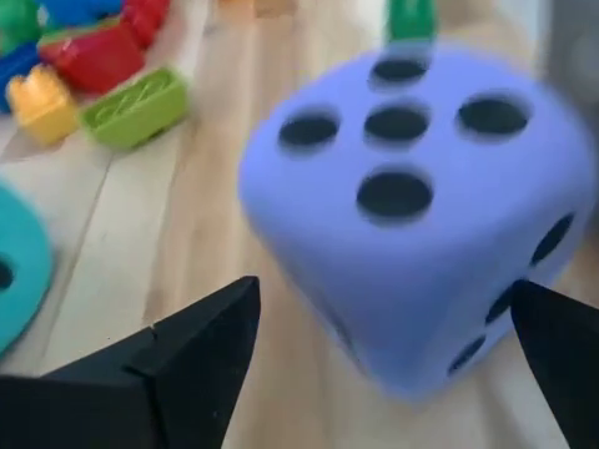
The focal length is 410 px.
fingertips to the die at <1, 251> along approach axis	0.063 m
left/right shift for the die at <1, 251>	left: 0.161 m
